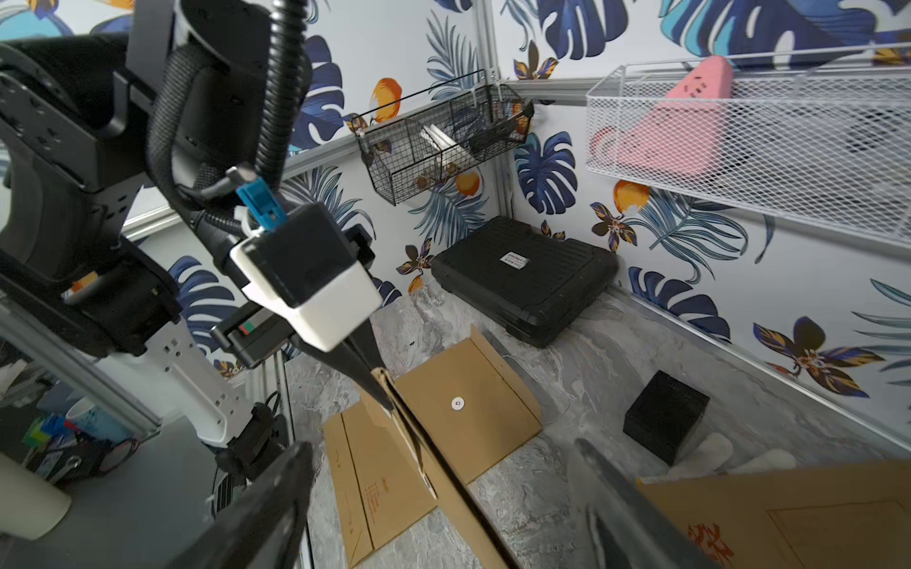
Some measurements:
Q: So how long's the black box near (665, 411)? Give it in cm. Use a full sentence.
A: The estimate for the length of the black box near (665, 411) is 10.8 cm.
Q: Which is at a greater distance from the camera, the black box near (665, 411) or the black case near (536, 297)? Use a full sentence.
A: Of the black box near (665, 411) and the black case near (536, 297), the one farther from the camera is the black case.
